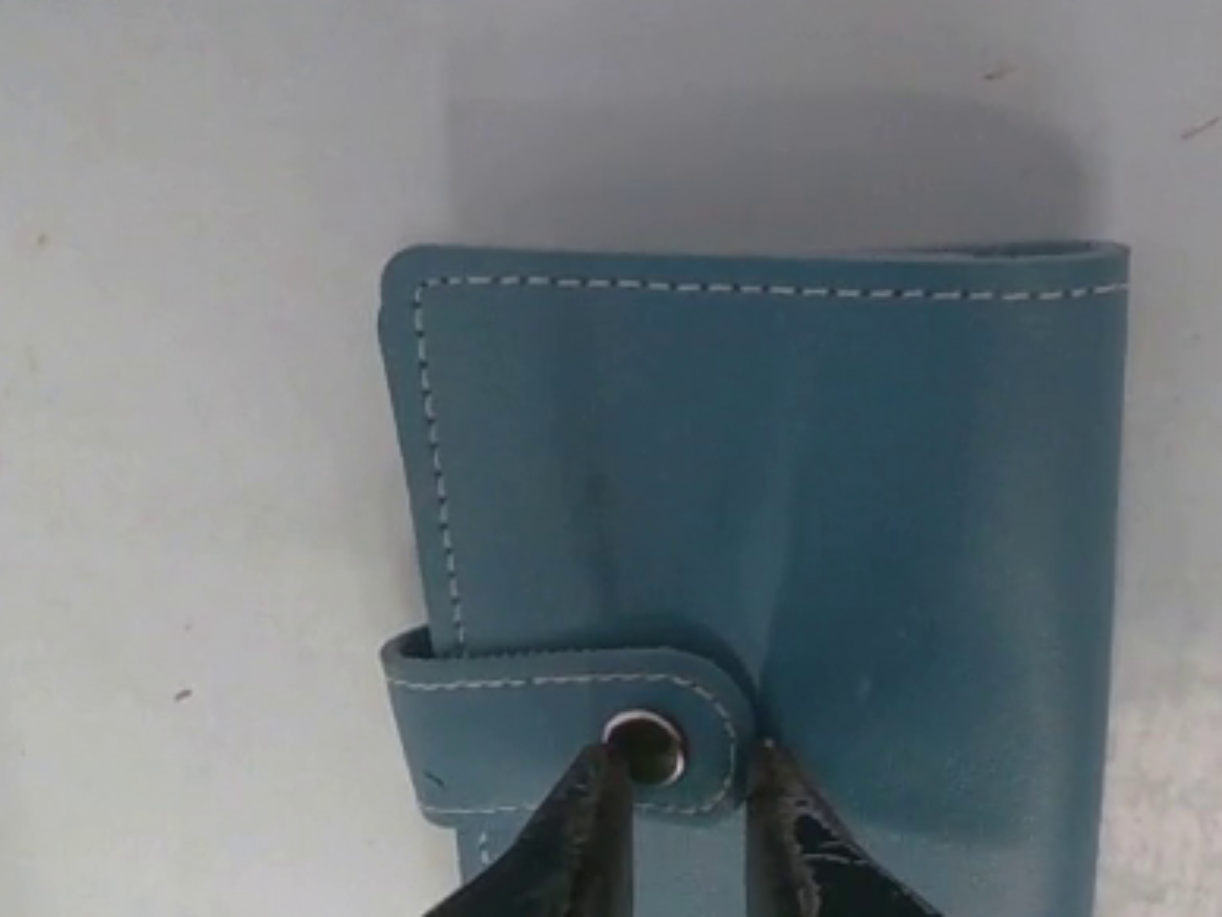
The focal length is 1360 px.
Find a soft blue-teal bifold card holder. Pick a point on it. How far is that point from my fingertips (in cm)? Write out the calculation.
Where the fingertips would meet: pixel (688, 775), depth ≈ 14.9 cm
Soft blue-teal bifold card holder: pixel (766, 458), depth ≈ 13.5 cm
Ahead = object depth - fingertip depth = 13.5 - 14.9 = -1.4 cm
Right of the fingertips ≈ 0.8 cm
Down from the fingertips ≈ -3.3 cm
Distance = √(ahead² + right² + down²) = √((-1.4)² + 0.8² + (-3.3)²) = 3.7 cm
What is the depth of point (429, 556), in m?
0.151
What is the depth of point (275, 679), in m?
0.182
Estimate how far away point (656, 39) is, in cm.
13.6
